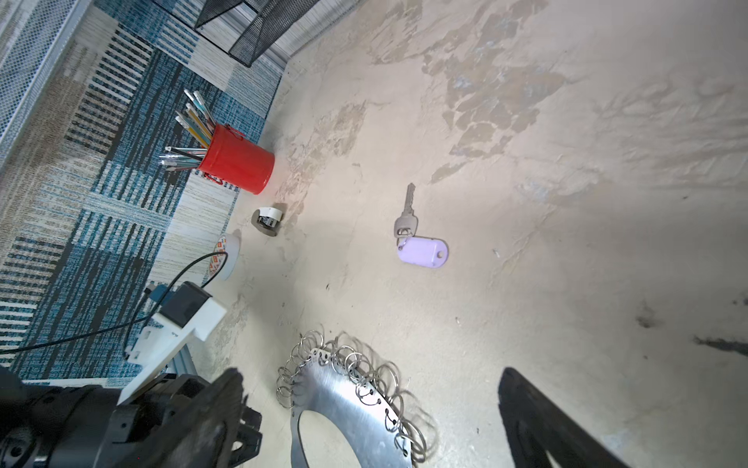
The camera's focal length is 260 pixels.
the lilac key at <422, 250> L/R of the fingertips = right
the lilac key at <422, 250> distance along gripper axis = 0.136 m
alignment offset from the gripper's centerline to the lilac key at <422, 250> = 0.044 m right / 0.029 m down
